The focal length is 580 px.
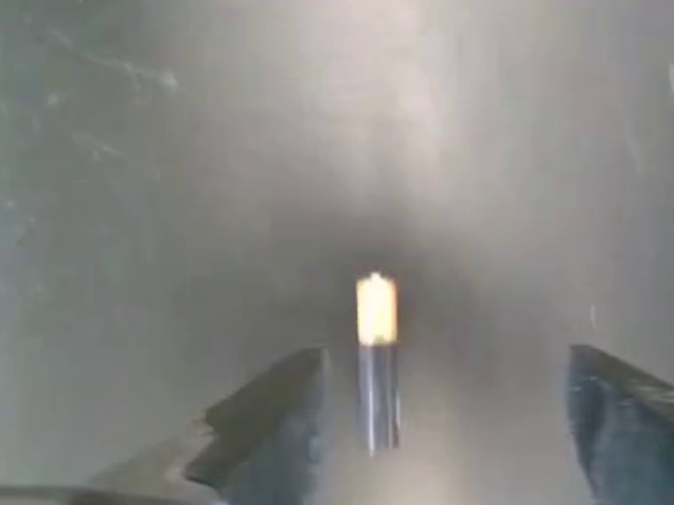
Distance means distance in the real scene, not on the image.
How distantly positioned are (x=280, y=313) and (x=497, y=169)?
72mm

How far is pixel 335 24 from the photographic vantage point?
16.0 cm

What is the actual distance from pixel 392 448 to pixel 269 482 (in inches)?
3.61

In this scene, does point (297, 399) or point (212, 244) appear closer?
point (297, 399)

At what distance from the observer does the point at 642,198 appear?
0.160m

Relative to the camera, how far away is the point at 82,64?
6.33 inches

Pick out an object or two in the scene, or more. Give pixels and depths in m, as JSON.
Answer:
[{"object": "table", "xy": [27, 217], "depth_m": 0.160}, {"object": "copper-tipped battery", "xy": [376, 363], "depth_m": 0.157}]

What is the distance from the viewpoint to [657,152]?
16.0 centimetres

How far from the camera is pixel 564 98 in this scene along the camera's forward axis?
16.0cm

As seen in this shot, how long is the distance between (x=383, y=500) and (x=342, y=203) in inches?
3.30

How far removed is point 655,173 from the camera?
0.524 ft

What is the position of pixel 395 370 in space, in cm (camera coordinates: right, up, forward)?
(1.6, -3.3, 15.8)

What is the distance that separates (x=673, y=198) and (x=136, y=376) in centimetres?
15.9

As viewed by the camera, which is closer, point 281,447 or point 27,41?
point 281,447

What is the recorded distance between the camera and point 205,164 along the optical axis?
16.0 cm

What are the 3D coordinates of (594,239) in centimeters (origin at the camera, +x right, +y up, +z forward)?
(7.4, 0.4, 16.0)

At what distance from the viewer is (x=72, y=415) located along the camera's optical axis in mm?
160

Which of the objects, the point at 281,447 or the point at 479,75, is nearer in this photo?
the point at 281,447
